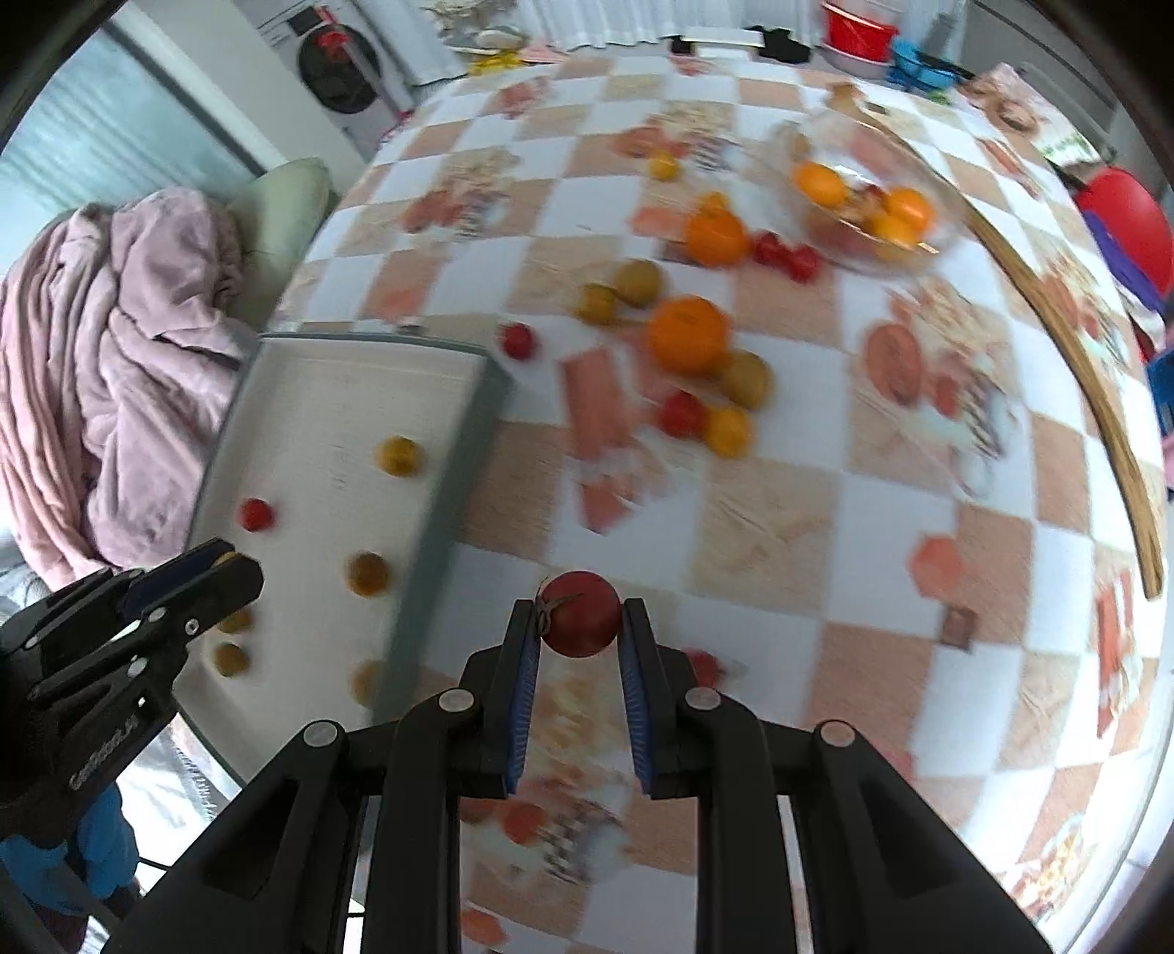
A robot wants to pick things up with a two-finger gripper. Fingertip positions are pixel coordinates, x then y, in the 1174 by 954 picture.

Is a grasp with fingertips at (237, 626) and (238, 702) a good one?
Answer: No

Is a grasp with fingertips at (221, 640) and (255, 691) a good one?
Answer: Yes

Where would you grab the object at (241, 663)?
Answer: [[217, 632], [264, 689]]

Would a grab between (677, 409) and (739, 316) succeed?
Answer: Yes

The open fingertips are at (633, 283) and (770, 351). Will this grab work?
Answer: No

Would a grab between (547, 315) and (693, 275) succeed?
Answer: Yes

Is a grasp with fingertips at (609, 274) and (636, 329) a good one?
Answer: Yes

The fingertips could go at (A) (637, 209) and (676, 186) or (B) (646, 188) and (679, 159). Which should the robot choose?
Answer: B

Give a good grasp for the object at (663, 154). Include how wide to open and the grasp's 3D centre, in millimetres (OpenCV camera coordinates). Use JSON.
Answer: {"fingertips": [[649, 186], [682, 162]], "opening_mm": 37, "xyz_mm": [61, -218, 240]}

